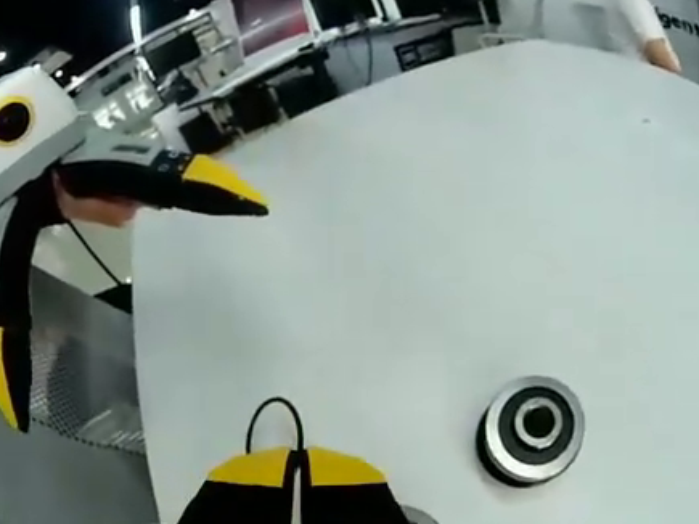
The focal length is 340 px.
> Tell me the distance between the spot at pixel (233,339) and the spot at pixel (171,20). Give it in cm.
Around 497.6 cm, point to point.
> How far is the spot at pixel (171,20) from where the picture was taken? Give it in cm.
Estimated at 320.3 cm.
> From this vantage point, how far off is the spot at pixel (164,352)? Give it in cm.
Maybe 20.4 cm.
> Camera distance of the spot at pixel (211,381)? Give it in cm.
17.7 cm or so.
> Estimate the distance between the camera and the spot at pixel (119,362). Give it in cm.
Depth: 24.0 cm.
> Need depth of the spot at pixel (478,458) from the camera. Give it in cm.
Estimated at 11.3 cm.
